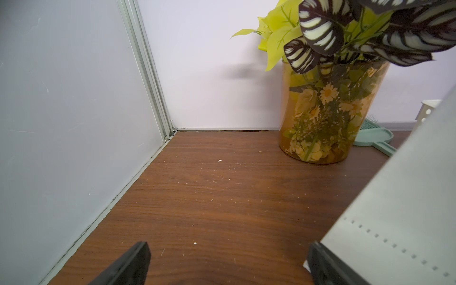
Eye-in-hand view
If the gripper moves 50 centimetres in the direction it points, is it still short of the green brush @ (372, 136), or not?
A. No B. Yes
A
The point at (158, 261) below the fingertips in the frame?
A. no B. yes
B
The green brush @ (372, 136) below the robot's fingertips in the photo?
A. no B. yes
A
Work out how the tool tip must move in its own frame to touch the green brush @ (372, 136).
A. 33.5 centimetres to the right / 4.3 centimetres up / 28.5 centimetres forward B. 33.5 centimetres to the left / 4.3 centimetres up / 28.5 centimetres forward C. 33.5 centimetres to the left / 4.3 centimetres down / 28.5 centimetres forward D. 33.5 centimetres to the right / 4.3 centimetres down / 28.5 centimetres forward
D
